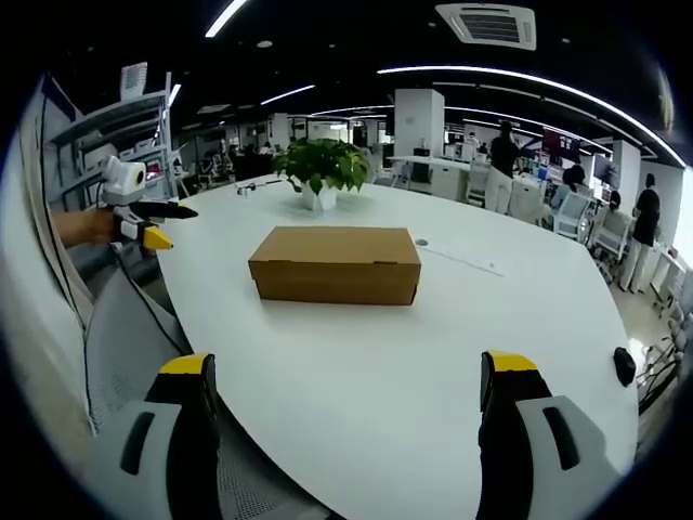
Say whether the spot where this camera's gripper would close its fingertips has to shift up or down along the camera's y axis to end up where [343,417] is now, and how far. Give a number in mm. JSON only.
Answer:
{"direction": "down", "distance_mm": 139}

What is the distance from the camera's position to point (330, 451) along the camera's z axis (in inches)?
7.27

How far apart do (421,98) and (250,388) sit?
19.771 feet

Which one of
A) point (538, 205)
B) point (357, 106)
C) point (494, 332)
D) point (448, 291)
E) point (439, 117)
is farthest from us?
point (357, 106)

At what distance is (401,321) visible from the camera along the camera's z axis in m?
0.369

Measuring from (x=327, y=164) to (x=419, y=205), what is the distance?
0.438 m

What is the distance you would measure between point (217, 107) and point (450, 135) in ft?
21.898

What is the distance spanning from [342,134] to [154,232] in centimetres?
650.5

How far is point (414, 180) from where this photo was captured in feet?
15.708

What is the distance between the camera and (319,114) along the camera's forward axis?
5.531 m

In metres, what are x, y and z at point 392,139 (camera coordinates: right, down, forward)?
(1.223, -3.195, 5.589)

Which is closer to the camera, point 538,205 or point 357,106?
point 538,205

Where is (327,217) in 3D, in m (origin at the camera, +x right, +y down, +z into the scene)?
(-0.073, -0.141, 0.821)

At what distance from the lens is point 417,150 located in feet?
16.184

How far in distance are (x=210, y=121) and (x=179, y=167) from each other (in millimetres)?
1597

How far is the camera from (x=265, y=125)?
19.814ft

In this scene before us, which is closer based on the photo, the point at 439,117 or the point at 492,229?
the point at 492,229

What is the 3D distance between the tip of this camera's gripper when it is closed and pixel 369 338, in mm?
224

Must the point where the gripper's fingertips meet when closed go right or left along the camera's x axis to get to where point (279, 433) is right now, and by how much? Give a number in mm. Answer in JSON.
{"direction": "left", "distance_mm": 91}

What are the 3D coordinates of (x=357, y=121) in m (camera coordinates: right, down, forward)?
(0.285, -3.787, 5.657)

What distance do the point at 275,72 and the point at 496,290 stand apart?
17.583ft

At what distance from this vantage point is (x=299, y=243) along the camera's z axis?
1.401 feet

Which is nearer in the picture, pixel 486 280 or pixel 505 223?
pixel 486 280

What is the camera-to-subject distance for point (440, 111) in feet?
15.134

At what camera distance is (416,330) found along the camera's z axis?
1.141 feet

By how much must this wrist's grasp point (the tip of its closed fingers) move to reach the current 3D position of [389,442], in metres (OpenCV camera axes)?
(0.036, 0.157, 0.064)

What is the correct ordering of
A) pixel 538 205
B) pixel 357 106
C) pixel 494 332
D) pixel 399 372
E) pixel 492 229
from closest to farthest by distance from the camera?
pixel 399 372 < pixel 494 332 < pixel 492 229 < pixel 538 205 < pixel 357 106
